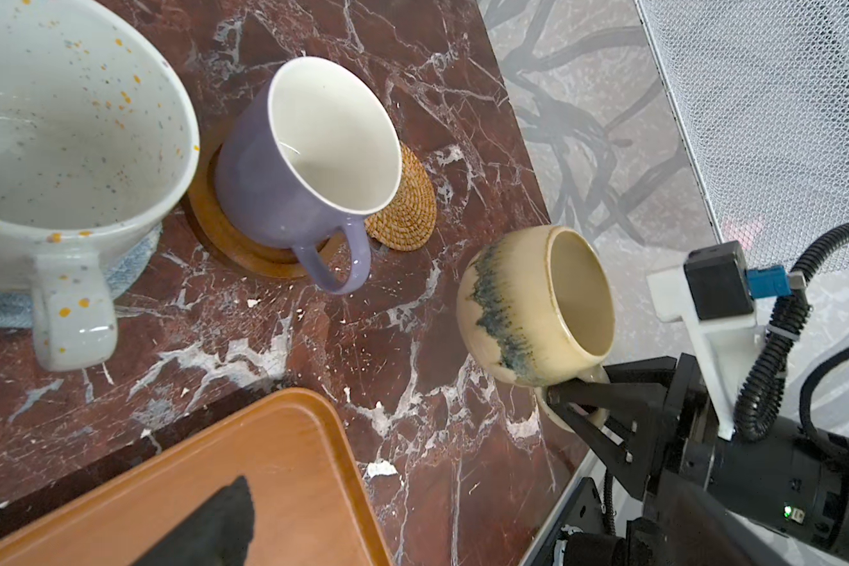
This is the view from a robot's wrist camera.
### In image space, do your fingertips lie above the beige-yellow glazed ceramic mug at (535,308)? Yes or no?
No.

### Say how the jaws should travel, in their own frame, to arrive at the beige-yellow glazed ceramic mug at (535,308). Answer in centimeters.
Right 4.7cm; down 4.8cm; forward 15.4cm.

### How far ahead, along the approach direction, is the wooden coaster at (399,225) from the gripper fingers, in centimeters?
About 30.1cm.

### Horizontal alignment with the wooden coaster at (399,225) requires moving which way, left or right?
Left.

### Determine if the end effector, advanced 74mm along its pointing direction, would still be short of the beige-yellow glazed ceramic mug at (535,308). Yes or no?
Yes.

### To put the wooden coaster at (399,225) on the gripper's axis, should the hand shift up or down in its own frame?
Down.

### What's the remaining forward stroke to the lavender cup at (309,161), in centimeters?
About 25.0cm.

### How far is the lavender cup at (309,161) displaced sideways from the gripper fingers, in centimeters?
Left 10.5cm.

